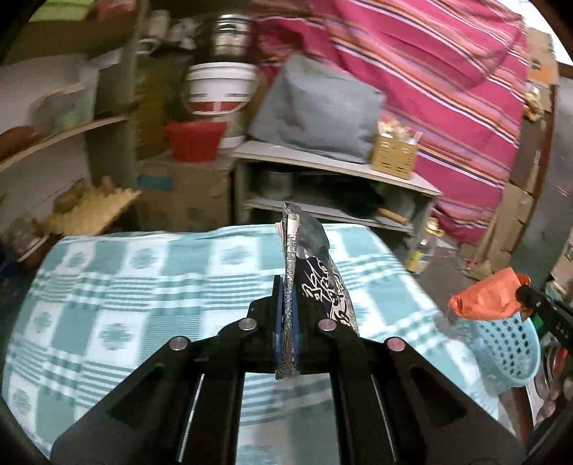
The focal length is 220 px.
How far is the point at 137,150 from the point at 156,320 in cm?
66.3

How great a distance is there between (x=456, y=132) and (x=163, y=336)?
4.630ft

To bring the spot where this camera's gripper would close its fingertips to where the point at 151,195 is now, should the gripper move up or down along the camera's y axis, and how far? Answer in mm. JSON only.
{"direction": "up", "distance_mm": 147}

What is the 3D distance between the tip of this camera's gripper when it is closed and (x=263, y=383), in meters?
0.142

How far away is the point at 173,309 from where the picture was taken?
0.250 meters

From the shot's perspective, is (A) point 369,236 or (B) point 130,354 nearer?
(B) point 130,354

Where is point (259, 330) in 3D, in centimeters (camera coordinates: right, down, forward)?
(-1.0, 3.8, 7.5)

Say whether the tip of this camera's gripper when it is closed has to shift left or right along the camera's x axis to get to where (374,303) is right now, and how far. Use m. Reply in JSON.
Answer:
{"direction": "right", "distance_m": 0.132}

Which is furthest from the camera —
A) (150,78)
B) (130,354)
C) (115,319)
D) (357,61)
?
(357,61)

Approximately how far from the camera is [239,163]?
71.3cm

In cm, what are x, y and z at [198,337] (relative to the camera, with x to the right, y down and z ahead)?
(-10.3, 13.0, 22.5)

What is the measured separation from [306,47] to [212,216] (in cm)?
84.2

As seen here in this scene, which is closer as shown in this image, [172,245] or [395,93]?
[172,245]

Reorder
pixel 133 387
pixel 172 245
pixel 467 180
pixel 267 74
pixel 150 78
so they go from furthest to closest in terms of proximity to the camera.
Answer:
pixel 467 180 > pixel 267 74 > pixel 150 78 > pixel 172 245 > pixel 133 387

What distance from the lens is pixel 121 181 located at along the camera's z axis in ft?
1.972

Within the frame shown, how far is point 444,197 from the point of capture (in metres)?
1.061

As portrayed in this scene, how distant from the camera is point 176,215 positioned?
0.682 m

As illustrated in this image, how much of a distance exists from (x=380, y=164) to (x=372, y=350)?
2.485 ft

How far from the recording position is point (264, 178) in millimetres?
830

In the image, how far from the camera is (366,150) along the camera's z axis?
2.399 ft

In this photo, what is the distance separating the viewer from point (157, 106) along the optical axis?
669 millimetres

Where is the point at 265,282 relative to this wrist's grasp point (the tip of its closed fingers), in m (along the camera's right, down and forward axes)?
(-0.030, 0.045, 0.190)

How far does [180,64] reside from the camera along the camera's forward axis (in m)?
0.717

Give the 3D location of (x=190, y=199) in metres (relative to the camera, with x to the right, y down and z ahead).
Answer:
(-0.302, -0.090, 0.647)

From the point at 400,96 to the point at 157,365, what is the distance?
1.167 metres

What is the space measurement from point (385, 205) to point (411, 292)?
0.642 meters

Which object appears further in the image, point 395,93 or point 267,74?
point 267,74
